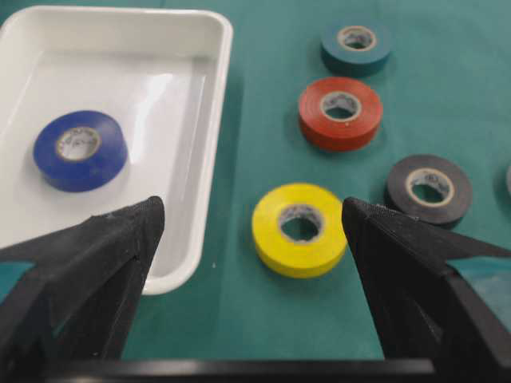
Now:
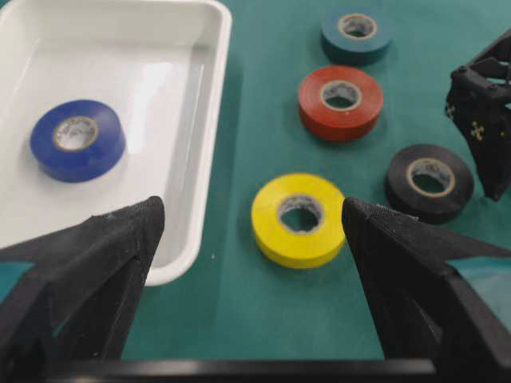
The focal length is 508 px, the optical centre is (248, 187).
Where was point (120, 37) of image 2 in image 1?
[123, 49]
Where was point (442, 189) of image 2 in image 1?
[442, 199]
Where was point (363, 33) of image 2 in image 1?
[363, 45]
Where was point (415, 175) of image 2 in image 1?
[414, 185]
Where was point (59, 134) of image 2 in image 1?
[62, 144]
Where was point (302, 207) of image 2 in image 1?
[302, 216]
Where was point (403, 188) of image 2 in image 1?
[402, 198]
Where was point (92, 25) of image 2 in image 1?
[95, 37]
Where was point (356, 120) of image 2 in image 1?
[356, 130]
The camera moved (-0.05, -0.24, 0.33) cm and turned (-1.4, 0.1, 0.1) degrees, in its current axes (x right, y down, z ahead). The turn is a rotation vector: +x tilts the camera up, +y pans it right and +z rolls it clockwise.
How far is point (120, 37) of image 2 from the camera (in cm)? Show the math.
Match in image 1: (123, 49)
Lens distortion: small
Without the rotation = (123, 49) rotated by (1.4, -0.1, -0.1) degrees = (121, 36)
Parallax in x = 121 - 120 = 1 px, too small to triangulate
Depth by eye: about 51.6 cm
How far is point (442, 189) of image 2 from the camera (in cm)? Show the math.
Match in image 1: (442, 199)
Lens distortion: small
Without the rotation = (442, 199) rotated by (1.4, -0.1, -0.1) degrees = (441, 186)
Parallax in y = 186 - 189 = -3 px, too small to triangulate
Depth by eye: about 41.7 cm
